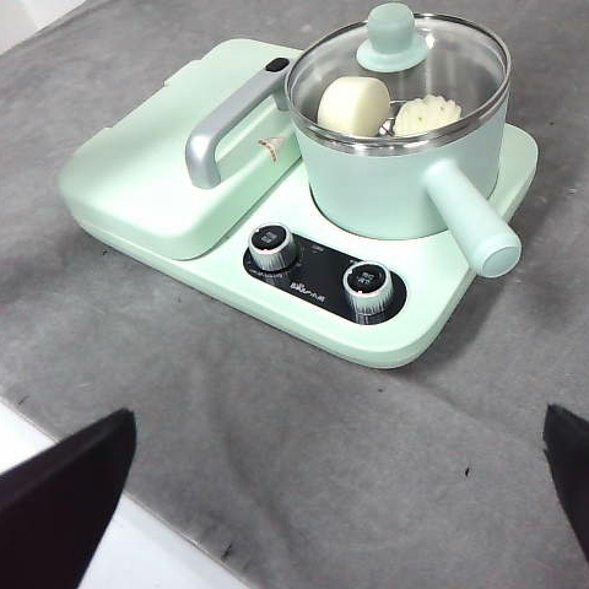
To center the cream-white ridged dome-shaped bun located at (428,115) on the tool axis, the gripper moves 6.4 centimetres right and 4.7 centimetres up.
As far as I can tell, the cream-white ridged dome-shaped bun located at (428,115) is 39.6 centimetres from the camera.
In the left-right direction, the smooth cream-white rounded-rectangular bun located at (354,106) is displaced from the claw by 1.1 centimetres right.
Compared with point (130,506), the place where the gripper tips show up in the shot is higher.
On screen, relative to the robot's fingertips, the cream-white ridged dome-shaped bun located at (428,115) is higher.
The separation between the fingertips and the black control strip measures 27.4 centimetres.
